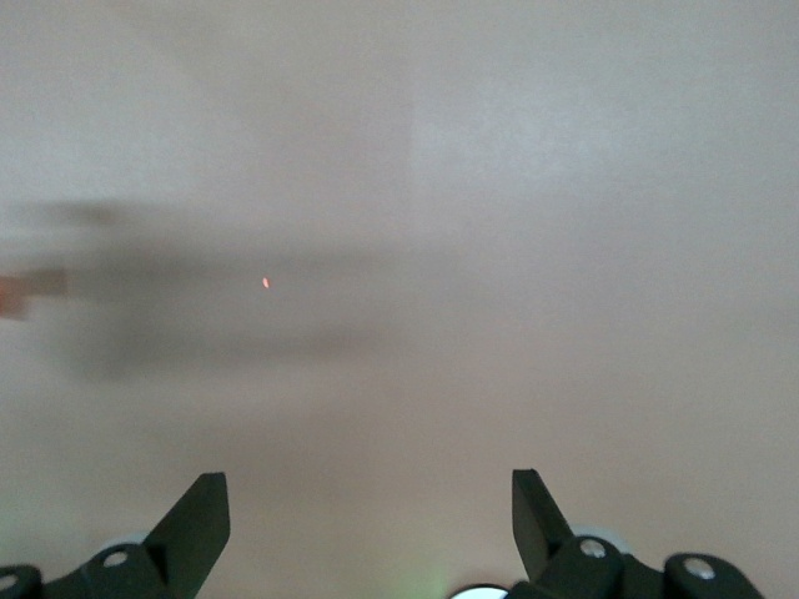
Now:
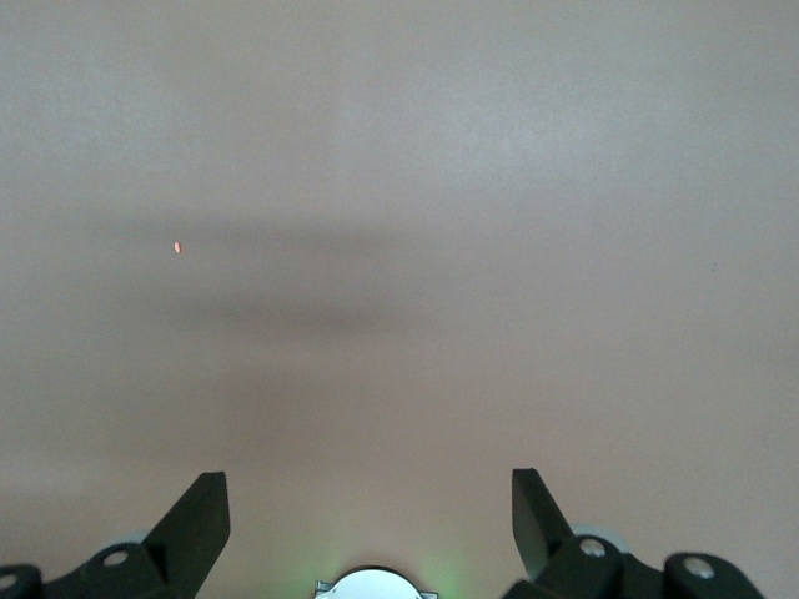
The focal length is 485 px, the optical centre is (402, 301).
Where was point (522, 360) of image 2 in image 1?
[618, 360]
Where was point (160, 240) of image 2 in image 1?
[250, 276]
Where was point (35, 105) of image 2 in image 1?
[127, 163]
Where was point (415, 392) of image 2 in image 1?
[511, 403]
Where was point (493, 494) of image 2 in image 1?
[600, 501]
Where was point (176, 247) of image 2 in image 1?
[265, 283]
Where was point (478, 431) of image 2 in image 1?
[579, 437]
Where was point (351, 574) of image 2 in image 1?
[461, 593]
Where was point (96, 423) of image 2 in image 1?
[198, 462]
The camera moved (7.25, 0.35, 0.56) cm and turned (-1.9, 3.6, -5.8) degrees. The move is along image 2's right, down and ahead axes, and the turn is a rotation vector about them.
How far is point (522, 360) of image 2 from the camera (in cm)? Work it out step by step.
Same point in image 1: (618, 360)
Lens distortion: small
Without the rotation = (618, 360) rotated by (1.9, -3.6, 5.8) degrees = (576, 362)
Parallax in x = 576 − 522 = 54 px
Pixels from centre = 576 − 402 = 174 px
Depth = (focal length × move right − pixels from centre × move ahead) / parallax = (485 × 7.25 − 174 × 0.56) / 54 = (3516.25 − 97.44) / 54 = 3418.81 / 54 = 63.3 cm
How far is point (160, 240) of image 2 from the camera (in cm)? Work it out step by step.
Same point in image 1: (250, 276)
Lens distortion: small
Without the rotation = (250, 276) rotated by (1.9, -3.6, 5.8) degrees = (220, 242)
Parallax in x = 220 − 160 = 60 px
Pixels from centre = 220 − 402 = -182 px
Depth = (focal length × move right − pixels from centre × move ahead) / parallax = (485 × 7.25 − (-182) × 0.56) / 60 = (3516.25 − (-101.92)) / 60 = 3618.17 / 60 = 60.3 cm
